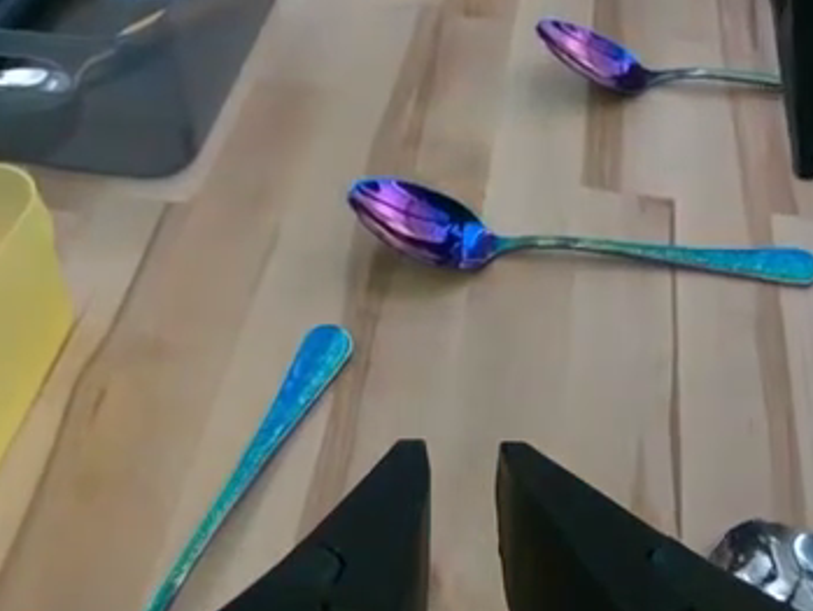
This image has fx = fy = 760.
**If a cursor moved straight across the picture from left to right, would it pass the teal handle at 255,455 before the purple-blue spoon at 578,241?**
Yes.

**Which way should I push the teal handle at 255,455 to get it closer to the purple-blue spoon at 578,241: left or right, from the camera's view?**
Right.

